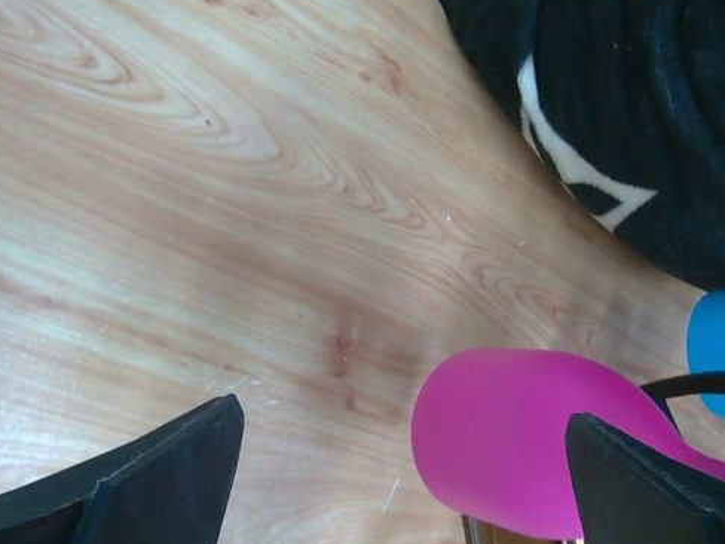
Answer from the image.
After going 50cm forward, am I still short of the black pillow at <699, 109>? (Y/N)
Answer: N.
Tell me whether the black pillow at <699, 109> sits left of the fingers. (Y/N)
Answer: N.
